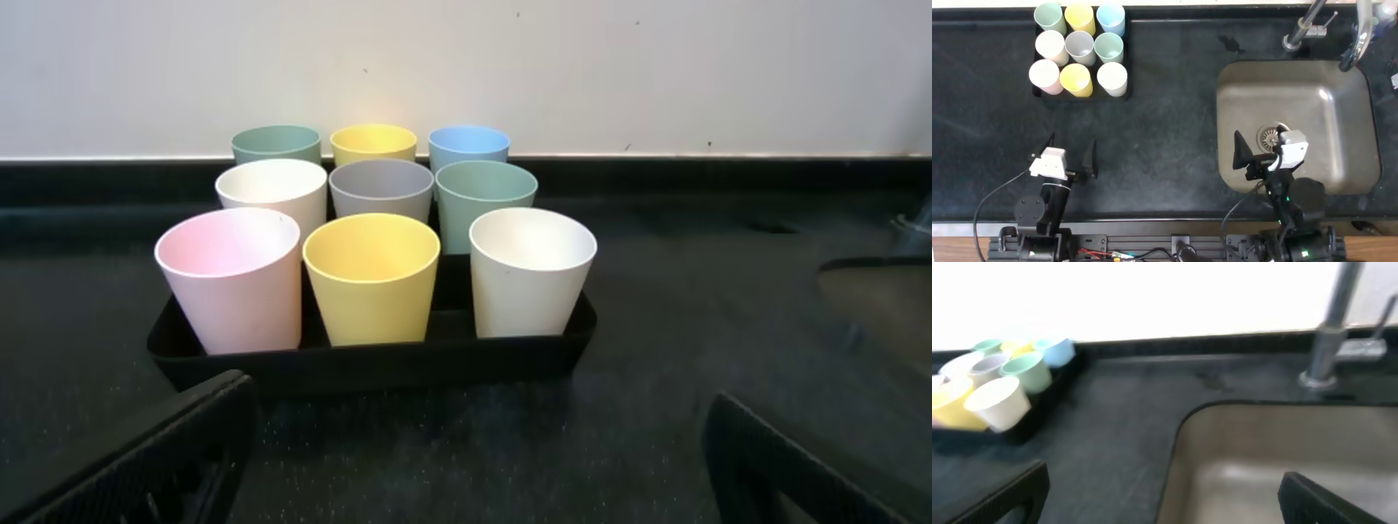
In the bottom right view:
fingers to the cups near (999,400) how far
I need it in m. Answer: about 0.354 meters
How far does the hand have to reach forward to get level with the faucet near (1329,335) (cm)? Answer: about 26.7 centimeters
